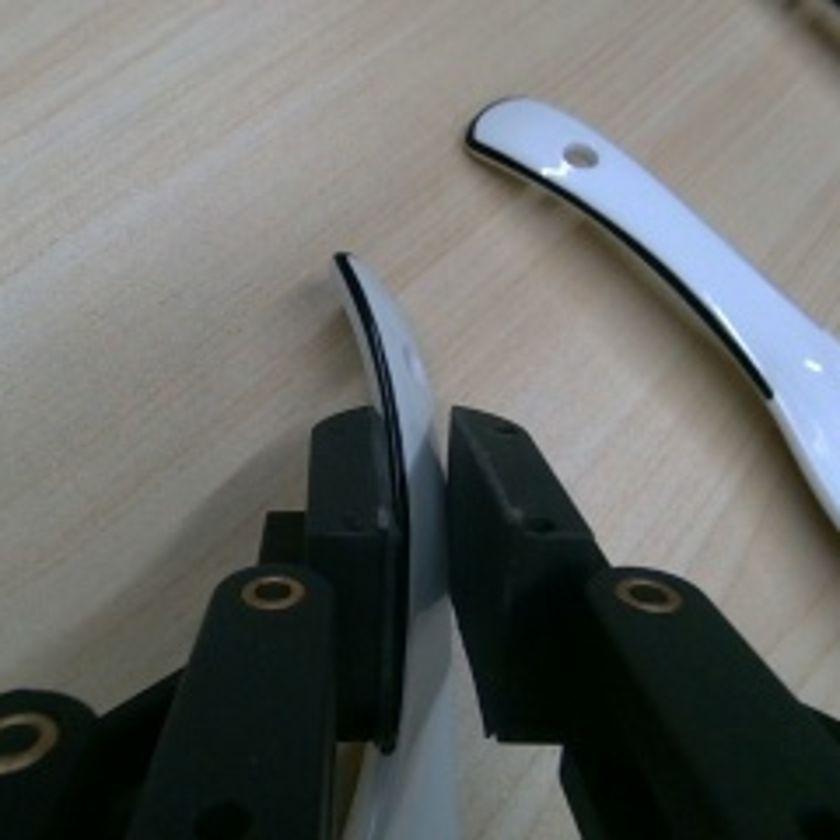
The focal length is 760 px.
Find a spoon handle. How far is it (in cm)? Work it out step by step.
Location: (530, 138)
Opposite edges: (495, 106), (800, 363)
Apparent size = sqrt((800 - 495)^2 + (363 - 106)^2) = 399 px
True size ≈ 6.8 cm
Distance = focal length * true size / apparent size = 760 * 6.8 / 399 = 13.0 cm
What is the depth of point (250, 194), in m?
0.12
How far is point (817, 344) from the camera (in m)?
0.12
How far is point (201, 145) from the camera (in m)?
0.13
